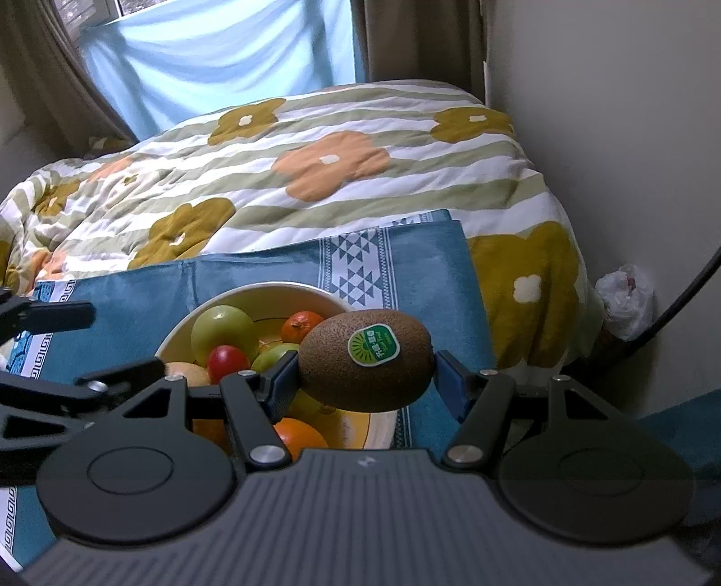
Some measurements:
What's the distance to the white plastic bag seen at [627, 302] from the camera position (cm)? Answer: 53.4
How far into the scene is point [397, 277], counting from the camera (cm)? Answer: 30.1
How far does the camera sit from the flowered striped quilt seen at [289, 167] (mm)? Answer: 786
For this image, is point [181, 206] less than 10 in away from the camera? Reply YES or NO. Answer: NO
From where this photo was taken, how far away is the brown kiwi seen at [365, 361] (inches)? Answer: 4.8
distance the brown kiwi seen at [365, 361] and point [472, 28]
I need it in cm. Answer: 135.0
